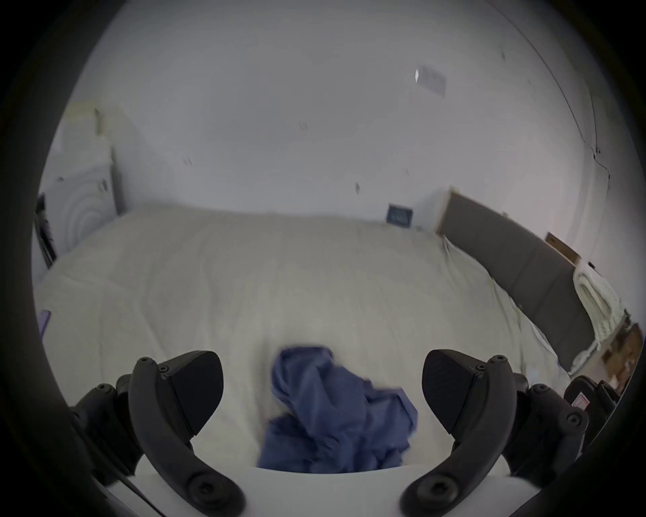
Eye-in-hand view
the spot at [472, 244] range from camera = 79 centimetres
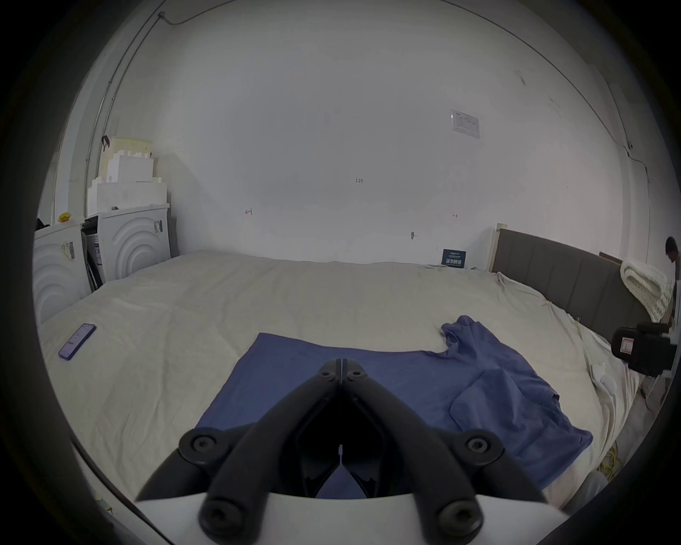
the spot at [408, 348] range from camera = 42 centimetres
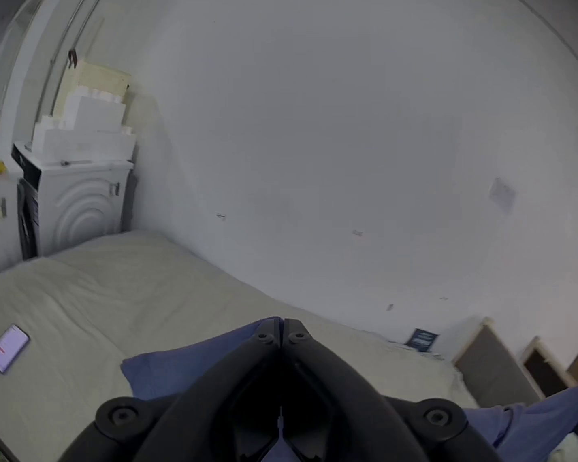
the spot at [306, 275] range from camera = 112 centimetres
